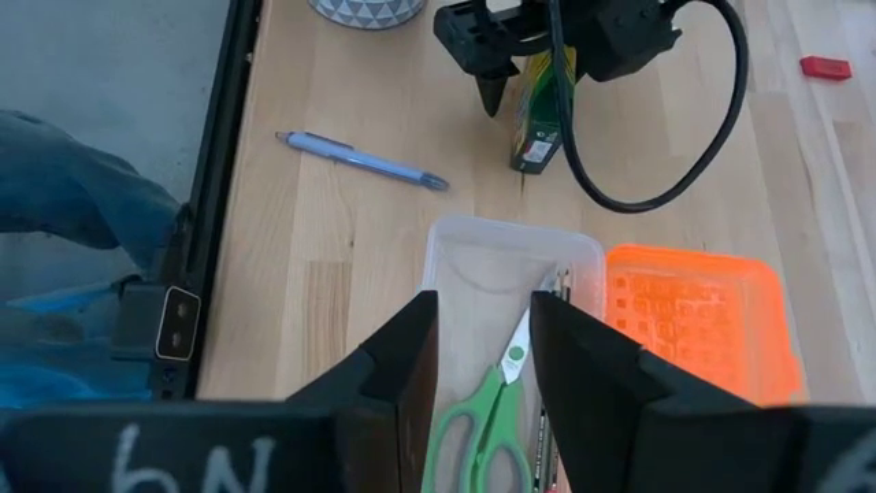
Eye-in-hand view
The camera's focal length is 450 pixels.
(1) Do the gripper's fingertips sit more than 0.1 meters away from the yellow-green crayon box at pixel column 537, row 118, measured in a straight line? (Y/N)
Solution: Y
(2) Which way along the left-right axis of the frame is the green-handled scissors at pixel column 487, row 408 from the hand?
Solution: Right
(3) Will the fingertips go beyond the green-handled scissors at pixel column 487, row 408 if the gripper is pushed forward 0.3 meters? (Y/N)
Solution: Y
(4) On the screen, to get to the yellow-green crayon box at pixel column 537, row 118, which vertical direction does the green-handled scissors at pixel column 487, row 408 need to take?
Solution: Up
